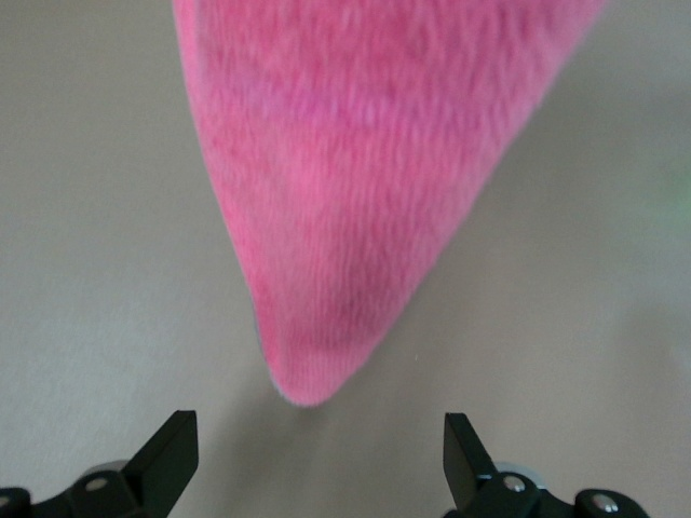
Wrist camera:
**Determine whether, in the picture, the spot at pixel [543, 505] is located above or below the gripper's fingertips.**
Below.

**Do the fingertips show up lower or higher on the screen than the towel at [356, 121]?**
Lower.

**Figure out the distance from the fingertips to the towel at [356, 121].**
116 mm.

